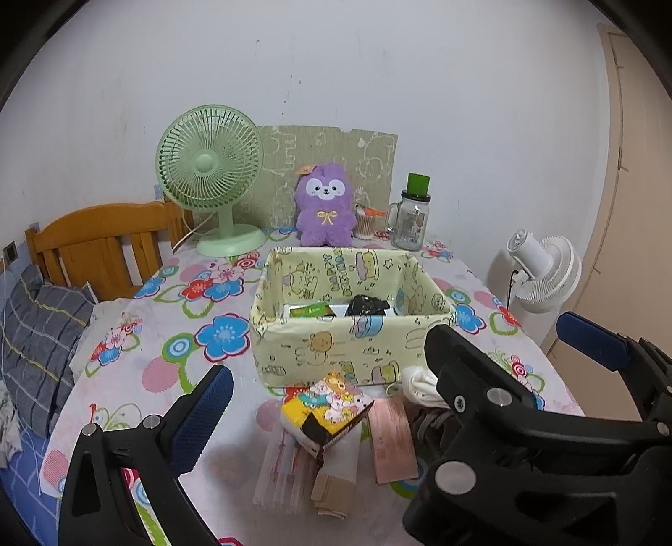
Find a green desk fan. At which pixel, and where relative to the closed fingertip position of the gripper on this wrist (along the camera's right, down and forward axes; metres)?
(210, 168), offset (-0.227, -0.256, 0.248)

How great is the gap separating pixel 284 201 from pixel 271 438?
0.600m

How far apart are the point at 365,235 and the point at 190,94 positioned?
62.7 centimetres

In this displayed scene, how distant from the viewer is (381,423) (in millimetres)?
226

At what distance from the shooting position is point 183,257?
50.9 cm

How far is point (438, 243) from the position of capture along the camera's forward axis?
0.680 metres

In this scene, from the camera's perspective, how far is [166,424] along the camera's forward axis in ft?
0.209

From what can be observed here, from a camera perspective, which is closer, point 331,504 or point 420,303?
point 331,504

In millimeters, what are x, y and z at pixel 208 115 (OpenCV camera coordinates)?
(-231, -315, 335)

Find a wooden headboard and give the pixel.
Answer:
[96,240]

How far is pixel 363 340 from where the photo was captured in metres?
0.227

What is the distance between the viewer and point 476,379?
0.061m

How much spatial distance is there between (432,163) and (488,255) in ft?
1.319

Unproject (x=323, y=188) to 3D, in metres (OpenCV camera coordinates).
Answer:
(-0.035, -0.243, 0.564)

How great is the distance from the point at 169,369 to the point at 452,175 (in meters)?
0.804

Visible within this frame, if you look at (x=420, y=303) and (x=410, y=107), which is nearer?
(x=420, y=303)

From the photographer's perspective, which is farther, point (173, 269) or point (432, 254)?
point (432, 254)

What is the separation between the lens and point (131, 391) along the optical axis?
0.218 m

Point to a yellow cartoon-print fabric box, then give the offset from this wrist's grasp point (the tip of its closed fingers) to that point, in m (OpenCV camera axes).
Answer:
[353, 353], offset (0.014, 0.020, 0.104)

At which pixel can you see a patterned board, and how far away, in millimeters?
(332, 159), 608 millimeters

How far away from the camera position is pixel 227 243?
53.1 centimetres

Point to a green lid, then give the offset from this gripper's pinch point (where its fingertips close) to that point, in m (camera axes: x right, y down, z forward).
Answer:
[418, 185], offset (0.184, -0.283, 0.404)

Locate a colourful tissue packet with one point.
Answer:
(328, 410)
